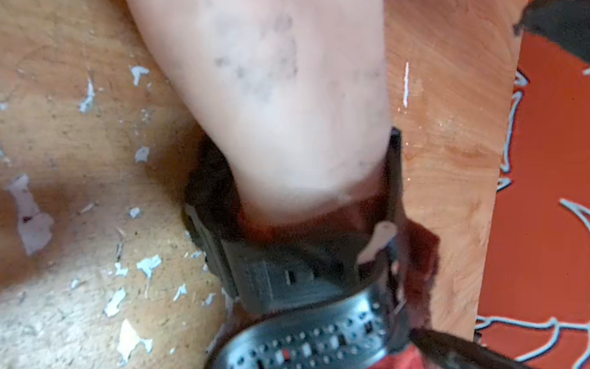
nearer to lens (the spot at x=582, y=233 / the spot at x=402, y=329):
The spot at x=402, y=329.
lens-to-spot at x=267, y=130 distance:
10.8 centimetres.
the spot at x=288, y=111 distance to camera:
10.8 centimetres.
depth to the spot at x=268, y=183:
11.9 centimetres.
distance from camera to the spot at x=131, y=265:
12.8 centimetres.
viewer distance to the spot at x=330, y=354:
12.0 centimetres.
